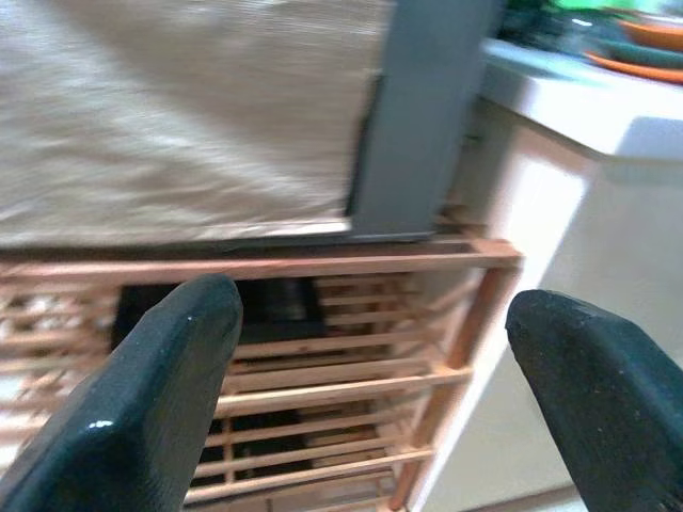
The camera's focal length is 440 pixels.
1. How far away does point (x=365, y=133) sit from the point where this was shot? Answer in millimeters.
333 millimeters.
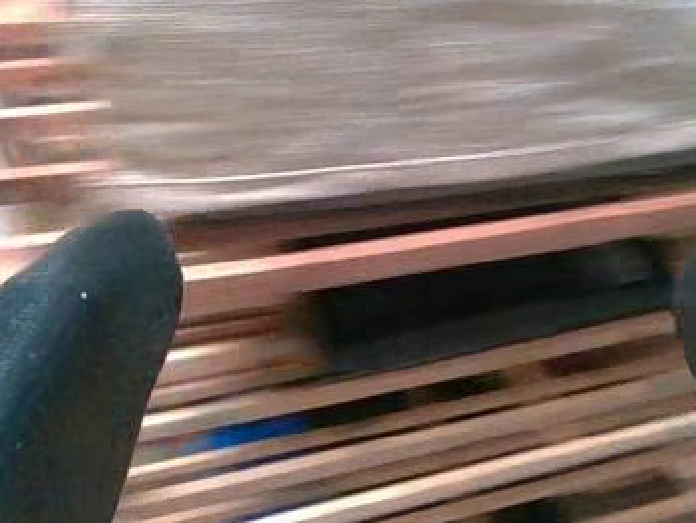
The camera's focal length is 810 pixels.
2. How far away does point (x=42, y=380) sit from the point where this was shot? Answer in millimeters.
67 millimeters.
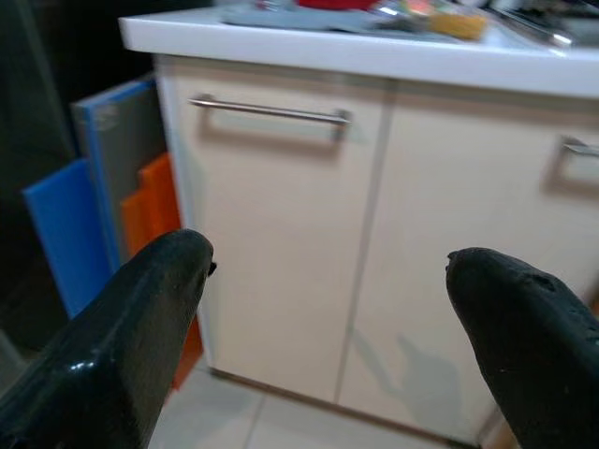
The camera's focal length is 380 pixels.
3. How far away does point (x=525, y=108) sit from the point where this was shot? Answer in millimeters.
393 millimeters.
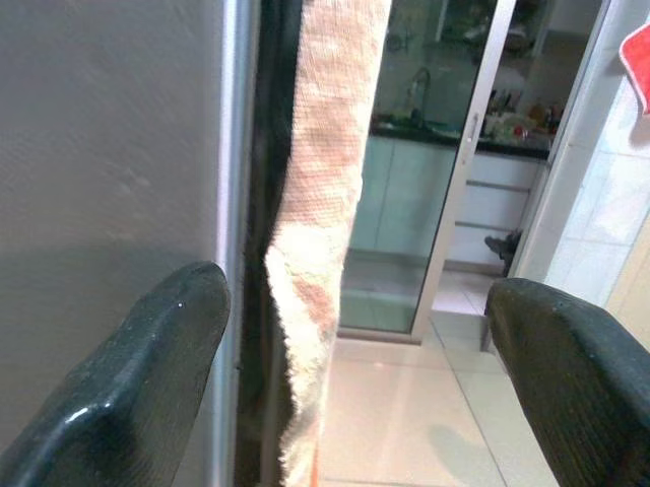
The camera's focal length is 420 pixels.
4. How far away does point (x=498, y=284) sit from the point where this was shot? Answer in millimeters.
103 millimeters.
